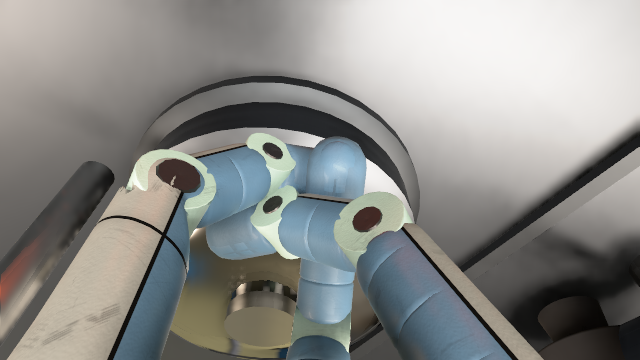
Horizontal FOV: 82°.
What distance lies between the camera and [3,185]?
0.282 metres

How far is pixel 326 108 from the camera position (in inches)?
8.90

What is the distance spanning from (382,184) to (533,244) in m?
0.189

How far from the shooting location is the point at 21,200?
0.958 ft

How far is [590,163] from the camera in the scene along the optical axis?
0.884 feet

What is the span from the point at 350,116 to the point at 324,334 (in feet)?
0.483

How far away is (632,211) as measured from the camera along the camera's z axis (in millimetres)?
299

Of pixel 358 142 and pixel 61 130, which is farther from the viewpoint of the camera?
pixel 61 130

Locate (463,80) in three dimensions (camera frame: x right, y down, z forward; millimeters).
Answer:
(89, -62, 230)

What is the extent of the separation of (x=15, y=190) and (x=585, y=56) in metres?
0.405

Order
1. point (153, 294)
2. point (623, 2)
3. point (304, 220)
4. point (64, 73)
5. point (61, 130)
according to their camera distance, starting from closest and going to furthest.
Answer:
point (153, 294) < point (304, 220) < point (623, 2) < point (64, 73) < point (61, 130)

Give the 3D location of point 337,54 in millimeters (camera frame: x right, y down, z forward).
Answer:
(10, -74, 220)

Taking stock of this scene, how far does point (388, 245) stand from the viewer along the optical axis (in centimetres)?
7.5

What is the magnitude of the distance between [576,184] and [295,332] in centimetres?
25.7

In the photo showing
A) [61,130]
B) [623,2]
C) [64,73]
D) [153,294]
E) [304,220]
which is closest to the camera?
[153,294]

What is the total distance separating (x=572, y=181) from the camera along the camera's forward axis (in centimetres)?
28.0

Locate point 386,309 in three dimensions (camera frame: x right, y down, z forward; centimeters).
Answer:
(1.2, 2.4, 6.9)

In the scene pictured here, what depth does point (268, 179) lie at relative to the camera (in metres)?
0.103

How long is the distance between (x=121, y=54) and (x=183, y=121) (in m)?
0.051

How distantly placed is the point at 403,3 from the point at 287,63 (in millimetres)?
73

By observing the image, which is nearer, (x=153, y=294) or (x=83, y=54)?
(x=153, y=294)

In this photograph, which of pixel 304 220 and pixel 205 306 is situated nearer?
pixel 304 220

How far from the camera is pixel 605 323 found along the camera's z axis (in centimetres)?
35.8
